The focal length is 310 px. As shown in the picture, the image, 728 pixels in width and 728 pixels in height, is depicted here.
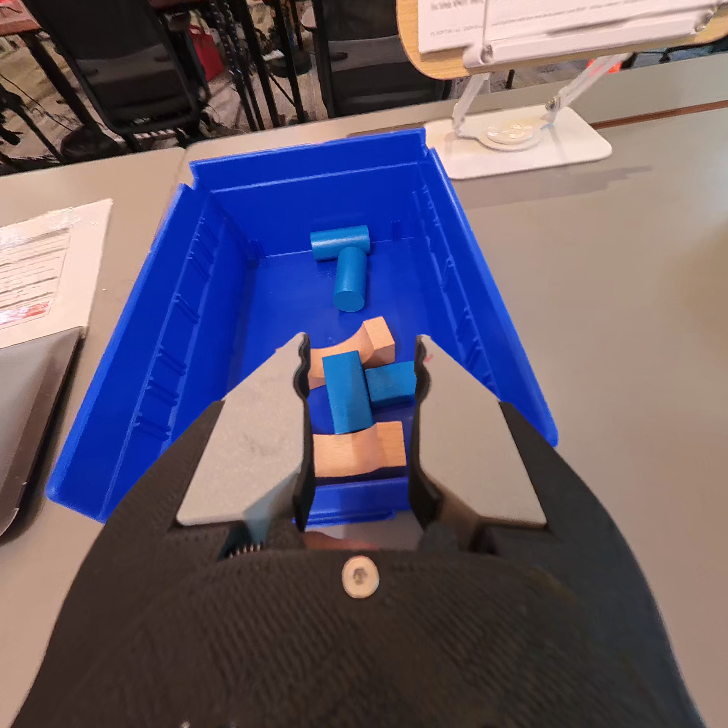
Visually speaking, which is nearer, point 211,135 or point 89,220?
point 89,220

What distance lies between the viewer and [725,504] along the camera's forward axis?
0.19 m

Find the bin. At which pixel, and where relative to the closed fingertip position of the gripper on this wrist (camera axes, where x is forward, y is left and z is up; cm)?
(130,354), offset (2.4, 13.5, -0.9)

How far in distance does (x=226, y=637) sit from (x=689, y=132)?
67.1 centimetres

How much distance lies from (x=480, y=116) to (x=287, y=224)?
38.1 centimetres

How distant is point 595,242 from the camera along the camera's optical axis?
0.32 meters

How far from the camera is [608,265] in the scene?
0.30 meters

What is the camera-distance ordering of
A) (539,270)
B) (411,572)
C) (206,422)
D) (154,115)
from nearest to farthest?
(411,572), (206,422), (539,270), (154,115)

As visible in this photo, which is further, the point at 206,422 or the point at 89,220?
the point at 89,220

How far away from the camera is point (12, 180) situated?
0.52 meters

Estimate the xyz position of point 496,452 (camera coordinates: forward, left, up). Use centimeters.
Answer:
(7.7, -3.3, -2.2)

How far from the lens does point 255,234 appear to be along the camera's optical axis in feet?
1.07

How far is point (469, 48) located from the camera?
0.28m

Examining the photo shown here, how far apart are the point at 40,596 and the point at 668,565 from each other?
1.276 ft

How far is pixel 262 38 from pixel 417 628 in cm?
407.1

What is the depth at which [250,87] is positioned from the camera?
5.040ft

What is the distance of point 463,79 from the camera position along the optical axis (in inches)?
78.76

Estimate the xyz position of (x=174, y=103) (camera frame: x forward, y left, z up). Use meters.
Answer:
(1.536, 0.953, 1.311)

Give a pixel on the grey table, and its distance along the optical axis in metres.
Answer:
[590,315], 0.271 metres
